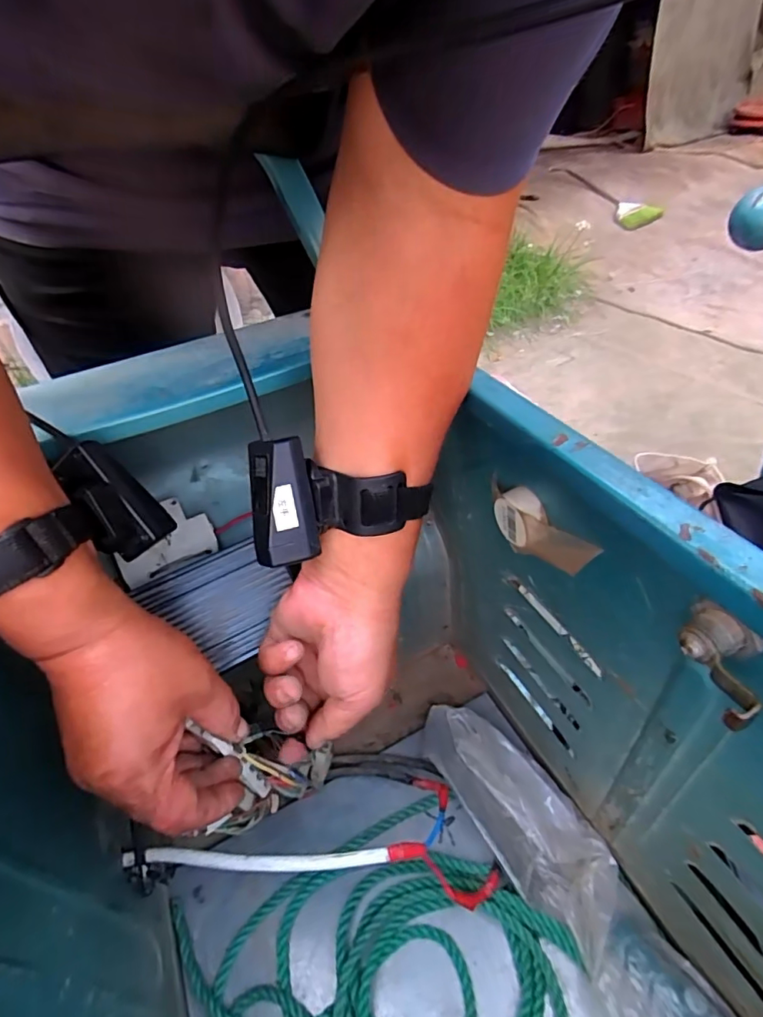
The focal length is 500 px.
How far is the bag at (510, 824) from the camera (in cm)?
41.2
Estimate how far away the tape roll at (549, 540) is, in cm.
30.8
